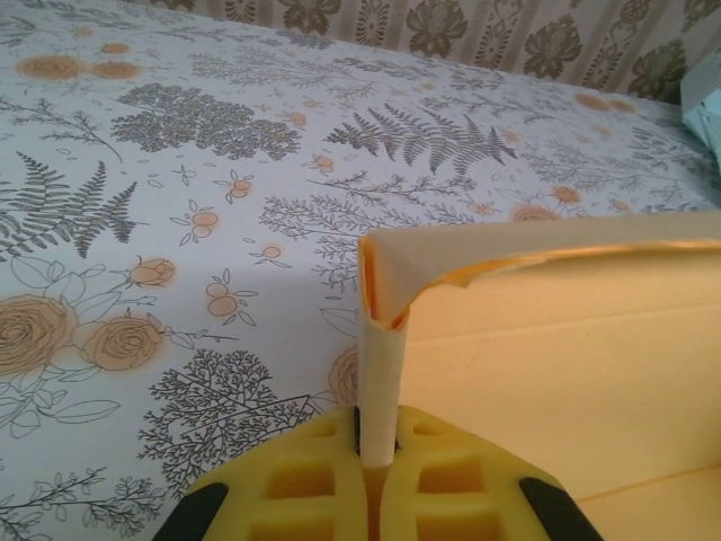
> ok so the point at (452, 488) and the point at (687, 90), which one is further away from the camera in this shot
point at (687, 90)
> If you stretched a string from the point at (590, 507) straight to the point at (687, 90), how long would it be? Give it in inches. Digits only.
19.8
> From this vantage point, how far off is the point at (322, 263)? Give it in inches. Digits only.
9.2
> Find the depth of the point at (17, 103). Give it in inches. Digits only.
11.0
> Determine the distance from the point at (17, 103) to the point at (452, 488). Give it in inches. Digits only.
13.6
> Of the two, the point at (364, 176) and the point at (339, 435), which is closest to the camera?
point at (339, 435)
